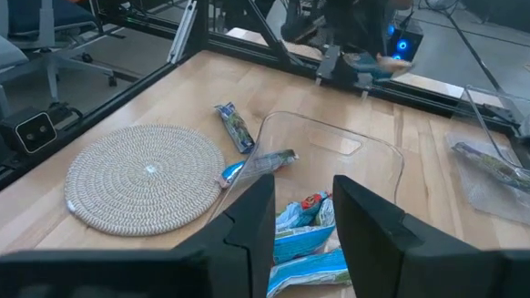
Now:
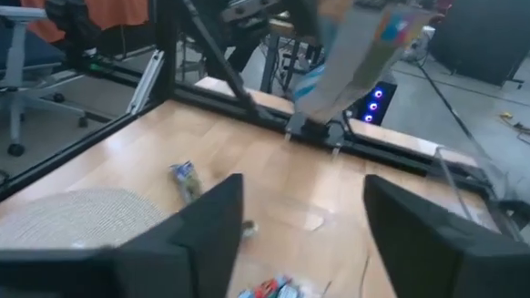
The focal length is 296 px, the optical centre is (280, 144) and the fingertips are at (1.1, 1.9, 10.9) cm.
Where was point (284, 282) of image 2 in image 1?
[326, 195]
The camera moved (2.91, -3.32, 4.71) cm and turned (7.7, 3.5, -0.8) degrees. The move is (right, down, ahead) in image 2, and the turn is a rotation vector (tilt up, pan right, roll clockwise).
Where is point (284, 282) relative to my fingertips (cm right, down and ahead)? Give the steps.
Same point in image 1: (326, 195)
Lens distortion: small
Without the rotation = (326, 195) rotated by (-7.7, -3.5, 0.8) degrees = (308, 237)
Disparity in y = 237 - 282 = -45 px
Pixels from centre = 237 - 144 = 93 px
Depth = (focal length × move down - pixels from centre × move ahead) / disparity = (296 × (-3.32) - 93 × 4.71) / (-45) = (-982.72 - 438.03) / (-45) = -1420.75 / (-45) = 31.6 cm
Right of the camera = (x - centre x) × depth / focal length = (284 - 280) × 31.6 / 296 = 0.4 cm
Down from the camera = (y - centre y) × depth / focal length = (282 - 144) × 31.6 / 296 = 14.7 cm
From the fingertips = (right, down, depth) - fingertips = (0.4, 14.7, 31.6) - (1.1, 1.9, 10.9) = (-0.7, 12.8, 20.7) cm
Would closing now pinch that exact spot? no
